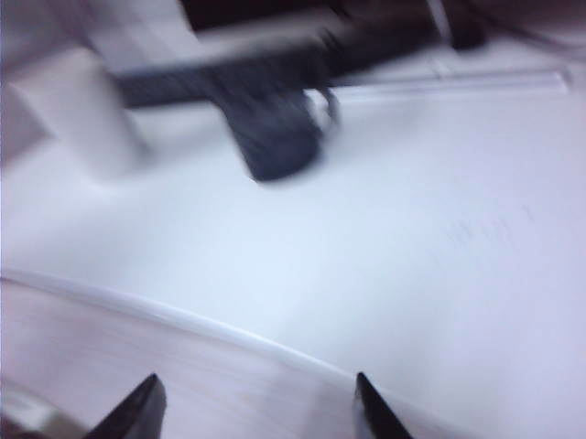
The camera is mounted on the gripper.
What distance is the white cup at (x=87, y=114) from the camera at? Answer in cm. 41.5
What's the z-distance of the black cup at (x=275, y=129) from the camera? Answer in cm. 34.0
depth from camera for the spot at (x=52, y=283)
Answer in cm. 34.9
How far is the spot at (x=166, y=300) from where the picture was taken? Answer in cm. 28.8
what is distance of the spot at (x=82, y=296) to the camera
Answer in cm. 32.2
